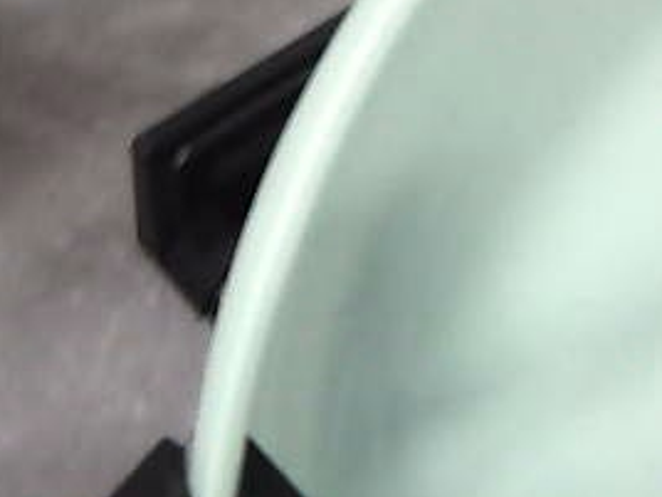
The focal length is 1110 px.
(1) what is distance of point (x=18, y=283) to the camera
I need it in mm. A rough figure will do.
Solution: 406 mm.
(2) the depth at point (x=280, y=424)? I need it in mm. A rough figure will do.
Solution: 133 mm.
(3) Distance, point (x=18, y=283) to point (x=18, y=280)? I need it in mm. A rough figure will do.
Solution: 1 mm.
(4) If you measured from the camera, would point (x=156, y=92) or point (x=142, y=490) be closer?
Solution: Point (x=142, y=490).
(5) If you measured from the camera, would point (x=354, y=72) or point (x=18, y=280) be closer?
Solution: Point (x=354, y=72).
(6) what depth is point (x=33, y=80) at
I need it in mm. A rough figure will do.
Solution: 446 mm.
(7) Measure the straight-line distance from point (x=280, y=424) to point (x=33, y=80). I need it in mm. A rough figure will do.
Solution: 345 mm.
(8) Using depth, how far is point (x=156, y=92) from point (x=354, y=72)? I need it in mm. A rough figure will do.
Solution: 360 mm.
